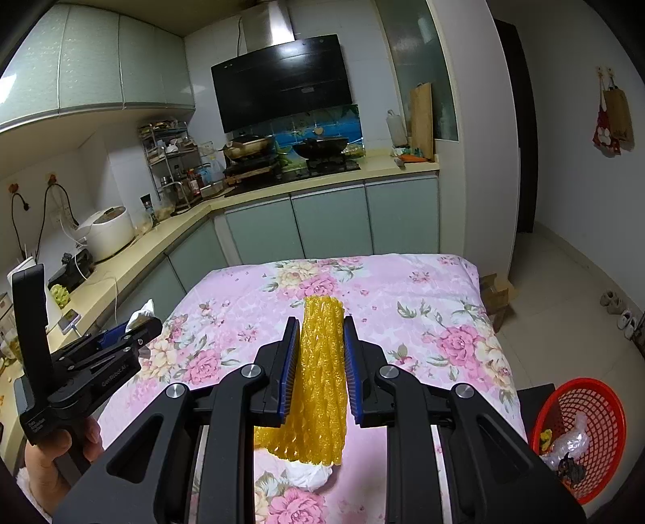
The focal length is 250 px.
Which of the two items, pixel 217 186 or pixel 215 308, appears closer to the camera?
pixel 215 308

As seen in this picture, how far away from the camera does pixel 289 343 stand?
96 millimetres

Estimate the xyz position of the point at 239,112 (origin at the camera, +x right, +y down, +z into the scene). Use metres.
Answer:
(-0.523, -0.983, 1.325)

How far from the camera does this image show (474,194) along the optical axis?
2.806 ft

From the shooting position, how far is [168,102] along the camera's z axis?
1079mm

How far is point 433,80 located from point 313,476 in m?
1.328

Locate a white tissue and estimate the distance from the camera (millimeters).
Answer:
(306, 474), 182 millimeters

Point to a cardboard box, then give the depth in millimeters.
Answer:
(498, 292), 935 millimeters

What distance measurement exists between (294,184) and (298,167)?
15.96 inches

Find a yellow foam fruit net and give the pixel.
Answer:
(321, 371)

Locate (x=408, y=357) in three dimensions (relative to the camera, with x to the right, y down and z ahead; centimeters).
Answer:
(12.4, 13.0, 31.8)

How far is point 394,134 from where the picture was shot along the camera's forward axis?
4.630 feet

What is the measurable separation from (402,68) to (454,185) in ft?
2.849

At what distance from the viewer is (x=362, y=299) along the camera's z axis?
1.483 feet

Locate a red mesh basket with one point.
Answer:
(581, 435)

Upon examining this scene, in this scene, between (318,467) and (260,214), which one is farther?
(260,214)

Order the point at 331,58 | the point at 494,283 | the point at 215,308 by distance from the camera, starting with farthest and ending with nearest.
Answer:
1. the point at 331,58
2. the point at 494,283
3. the point at 215,308

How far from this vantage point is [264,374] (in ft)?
0.245

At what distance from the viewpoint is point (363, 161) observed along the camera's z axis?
1.364 m

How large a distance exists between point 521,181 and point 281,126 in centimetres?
205.1

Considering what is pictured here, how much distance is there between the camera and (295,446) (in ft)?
0.270
